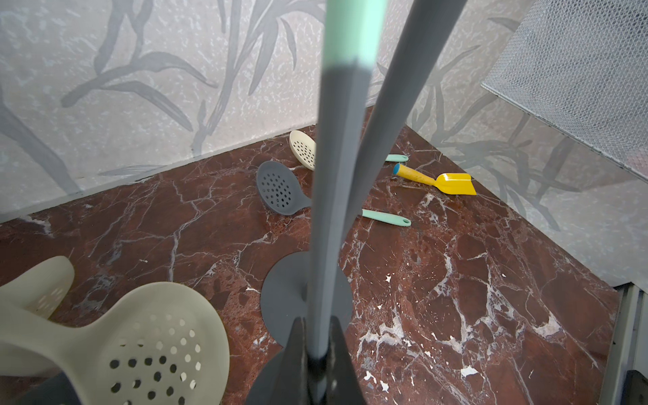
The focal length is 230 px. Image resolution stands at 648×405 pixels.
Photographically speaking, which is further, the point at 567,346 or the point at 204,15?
the point at 567,346

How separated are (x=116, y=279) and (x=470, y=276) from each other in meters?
0.578

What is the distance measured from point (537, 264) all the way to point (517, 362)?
0.725ft

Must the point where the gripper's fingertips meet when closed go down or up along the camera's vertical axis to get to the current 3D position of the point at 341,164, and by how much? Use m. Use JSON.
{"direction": "up", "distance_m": 0.057}

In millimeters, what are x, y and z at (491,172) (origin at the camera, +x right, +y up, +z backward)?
(465, 74, -627)

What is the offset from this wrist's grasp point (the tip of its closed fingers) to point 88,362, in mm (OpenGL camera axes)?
(-133, -36, -34)

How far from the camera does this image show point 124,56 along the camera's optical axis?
326mm

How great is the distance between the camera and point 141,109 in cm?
38.0

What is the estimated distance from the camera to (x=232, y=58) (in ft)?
1.375

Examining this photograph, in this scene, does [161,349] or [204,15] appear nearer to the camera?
[161,349]

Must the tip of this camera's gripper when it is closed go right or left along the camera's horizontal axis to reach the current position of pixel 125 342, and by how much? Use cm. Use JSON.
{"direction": "left", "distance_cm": 13.6}

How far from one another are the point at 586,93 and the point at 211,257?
739mm

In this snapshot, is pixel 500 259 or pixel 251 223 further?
pixel 500 259

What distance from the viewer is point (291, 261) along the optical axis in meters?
0.373

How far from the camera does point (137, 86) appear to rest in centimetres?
35.9

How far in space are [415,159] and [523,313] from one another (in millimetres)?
373

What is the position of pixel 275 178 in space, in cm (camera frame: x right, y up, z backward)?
(-9.0, 4.0, -43.4)

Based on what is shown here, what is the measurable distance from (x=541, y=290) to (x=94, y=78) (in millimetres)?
822

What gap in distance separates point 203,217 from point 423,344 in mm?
403

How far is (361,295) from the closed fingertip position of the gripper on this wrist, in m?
0.294

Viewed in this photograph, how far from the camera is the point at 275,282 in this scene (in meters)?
0.349

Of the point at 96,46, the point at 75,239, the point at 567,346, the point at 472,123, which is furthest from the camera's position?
the point at 472,123

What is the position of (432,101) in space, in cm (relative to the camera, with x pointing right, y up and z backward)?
(33.0, 28.0, -68.2)

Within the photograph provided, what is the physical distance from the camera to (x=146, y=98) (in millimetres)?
375

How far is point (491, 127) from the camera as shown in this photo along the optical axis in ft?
1.937

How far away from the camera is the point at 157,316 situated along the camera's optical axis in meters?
0.182

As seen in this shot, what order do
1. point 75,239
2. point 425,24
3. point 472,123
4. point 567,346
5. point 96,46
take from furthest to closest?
1. point 472,123
2. point 567,346
3. point 75,239
4. point 96,46
5. point 425,24
